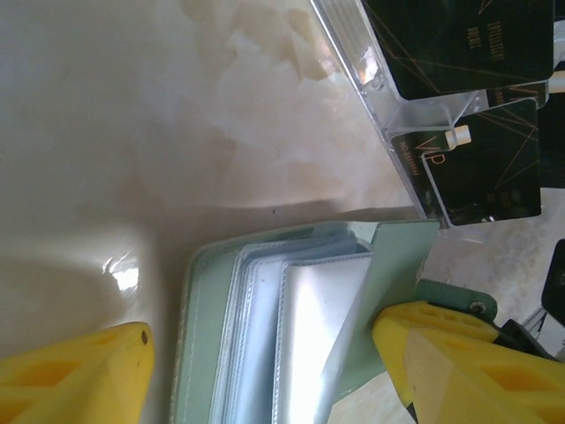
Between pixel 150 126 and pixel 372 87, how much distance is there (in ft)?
0.310

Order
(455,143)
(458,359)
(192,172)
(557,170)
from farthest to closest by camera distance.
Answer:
(557,170), (455,143), (192,172), (458,359)

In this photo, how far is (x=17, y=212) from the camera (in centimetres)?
7.7

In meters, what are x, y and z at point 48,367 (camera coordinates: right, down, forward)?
(-0.047, 0.031, 0.071)

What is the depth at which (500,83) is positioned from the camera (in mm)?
126

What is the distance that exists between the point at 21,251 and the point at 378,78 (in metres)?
0.137

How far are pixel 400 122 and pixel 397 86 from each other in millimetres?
16

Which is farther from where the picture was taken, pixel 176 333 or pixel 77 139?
pixel 176 333

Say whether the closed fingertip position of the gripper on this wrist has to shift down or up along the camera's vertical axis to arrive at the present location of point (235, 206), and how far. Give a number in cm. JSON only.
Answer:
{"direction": "up", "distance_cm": 3.7}

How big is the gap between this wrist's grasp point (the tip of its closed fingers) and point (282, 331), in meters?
0.025

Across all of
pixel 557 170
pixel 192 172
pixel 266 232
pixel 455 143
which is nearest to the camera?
pixel 192 172

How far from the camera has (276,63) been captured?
0.363ft

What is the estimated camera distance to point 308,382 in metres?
0.128

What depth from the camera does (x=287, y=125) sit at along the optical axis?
0.120 m

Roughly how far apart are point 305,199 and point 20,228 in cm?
9.1

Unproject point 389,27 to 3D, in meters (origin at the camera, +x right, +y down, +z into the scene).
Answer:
(0.041, -0.067, 0.124)

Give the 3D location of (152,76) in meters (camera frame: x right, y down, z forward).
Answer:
(-0.032, -0.035, 0.088)

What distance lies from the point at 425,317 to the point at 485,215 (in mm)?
66

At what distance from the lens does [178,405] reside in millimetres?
116

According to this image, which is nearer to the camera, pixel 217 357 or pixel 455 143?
pixel 217 357

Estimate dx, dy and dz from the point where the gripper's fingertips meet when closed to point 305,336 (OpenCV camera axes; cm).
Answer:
(0.9, 0.8, 2.7)

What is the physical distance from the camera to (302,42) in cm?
11.5

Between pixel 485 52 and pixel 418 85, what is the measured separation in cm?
2.6

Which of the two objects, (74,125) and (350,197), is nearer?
(74,125)

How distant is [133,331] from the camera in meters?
0.084

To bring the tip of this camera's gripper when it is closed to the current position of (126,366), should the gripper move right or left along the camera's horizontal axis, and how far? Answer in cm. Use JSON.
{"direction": "left", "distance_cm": 3.5}

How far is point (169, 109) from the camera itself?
0.093m
